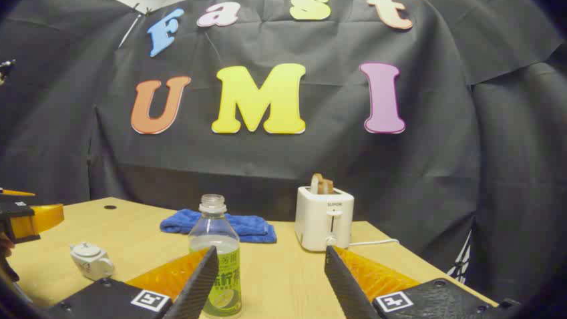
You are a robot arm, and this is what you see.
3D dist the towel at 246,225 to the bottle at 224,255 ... 395 mm
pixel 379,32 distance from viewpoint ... 741 mm
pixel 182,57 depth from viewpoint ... 867 mm
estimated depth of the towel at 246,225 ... 594 mm
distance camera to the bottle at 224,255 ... 212 mm
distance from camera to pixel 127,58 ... 940 mm
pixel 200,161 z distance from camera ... 790 mm
